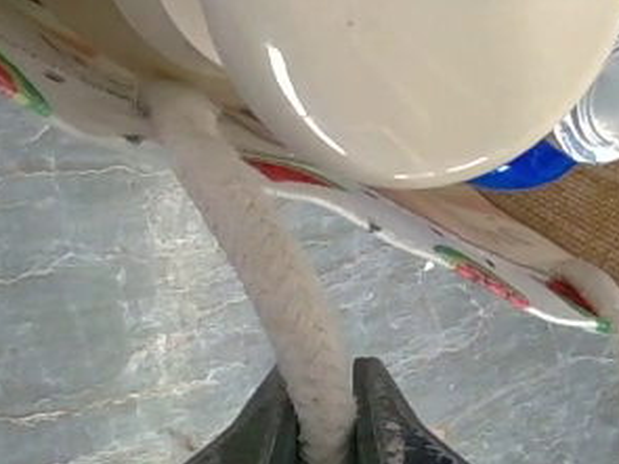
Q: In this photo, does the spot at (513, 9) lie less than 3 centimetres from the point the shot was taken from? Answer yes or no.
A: no
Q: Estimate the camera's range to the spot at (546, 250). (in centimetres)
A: 21.3 centimetres
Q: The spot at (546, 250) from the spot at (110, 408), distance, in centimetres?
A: 18.2 centimetres
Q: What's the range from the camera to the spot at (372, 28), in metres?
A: 0.076 metres
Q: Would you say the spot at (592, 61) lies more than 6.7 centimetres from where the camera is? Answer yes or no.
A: yes
